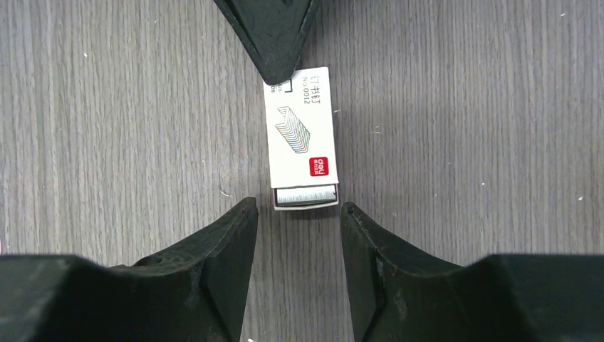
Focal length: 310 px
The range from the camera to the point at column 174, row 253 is 8.1 cm.
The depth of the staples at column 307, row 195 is 14.3 cm.
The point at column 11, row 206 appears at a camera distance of 15.7 cm.
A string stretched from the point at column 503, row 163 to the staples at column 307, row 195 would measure 10.6 cm.
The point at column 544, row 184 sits 16.1 cm from the camera.
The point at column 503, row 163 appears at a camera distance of 16.0 cm.
